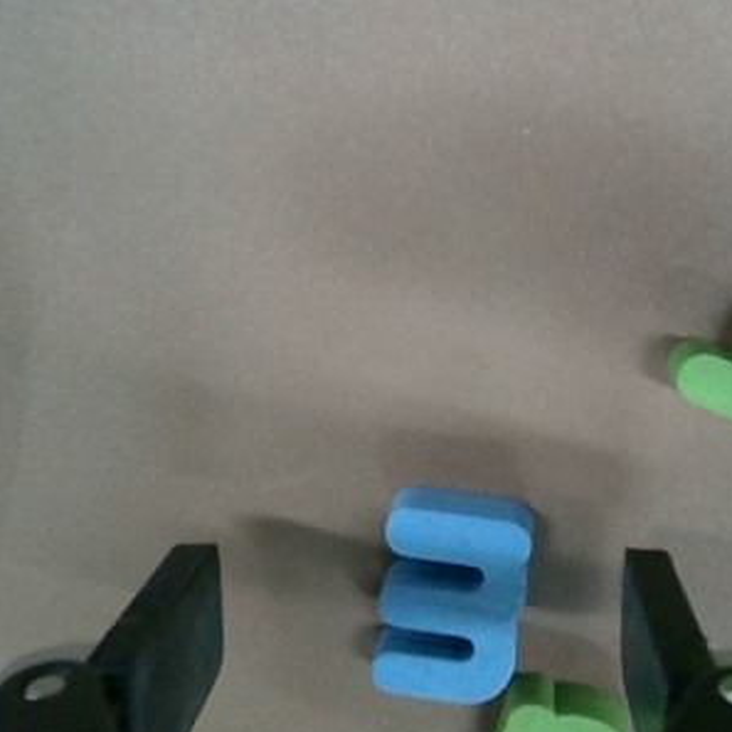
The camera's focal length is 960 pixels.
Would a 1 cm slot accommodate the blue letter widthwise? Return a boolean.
False

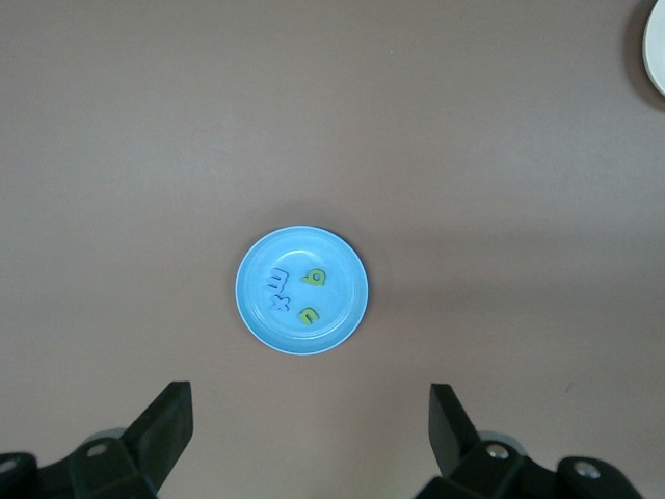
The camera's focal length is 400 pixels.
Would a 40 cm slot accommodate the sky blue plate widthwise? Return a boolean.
True

